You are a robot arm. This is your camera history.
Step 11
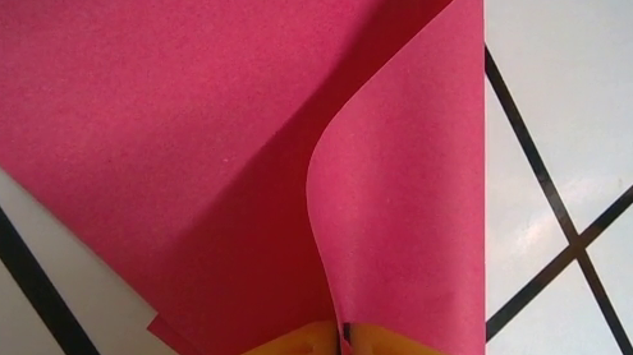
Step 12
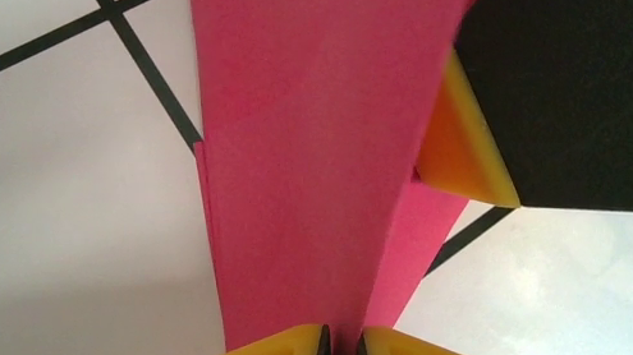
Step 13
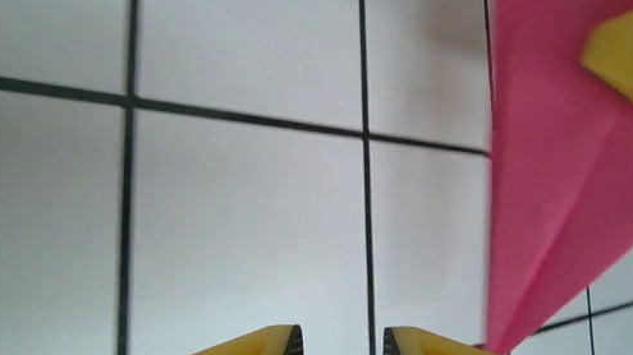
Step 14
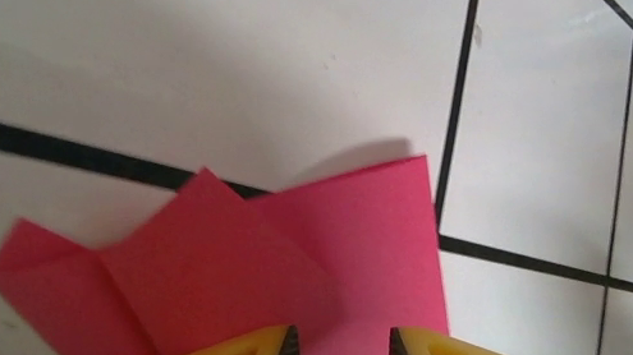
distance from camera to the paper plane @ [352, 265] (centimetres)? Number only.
10.8
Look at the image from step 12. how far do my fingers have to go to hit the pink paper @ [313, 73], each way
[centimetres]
left 0.8 / up 3.5 / forward 5.9
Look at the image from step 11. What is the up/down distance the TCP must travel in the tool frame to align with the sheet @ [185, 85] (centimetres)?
up 4.6
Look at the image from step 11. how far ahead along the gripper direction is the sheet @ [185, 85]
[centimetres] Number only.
1.5
